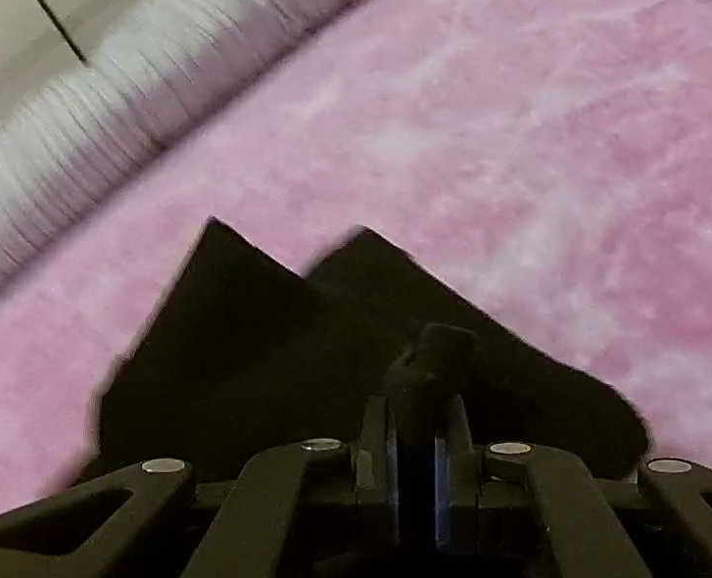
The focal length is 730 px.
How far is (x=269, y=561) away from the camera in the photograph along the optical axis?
0.232ft

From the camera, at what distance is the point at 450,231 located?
1.050 ft

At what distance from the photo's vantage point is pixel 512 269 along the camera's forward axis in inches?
10.77

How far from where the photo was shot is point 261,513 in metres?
0.081

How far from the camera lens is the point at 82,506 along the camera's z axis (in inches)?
3.21

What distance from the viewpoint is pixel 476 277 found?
0.285 meters
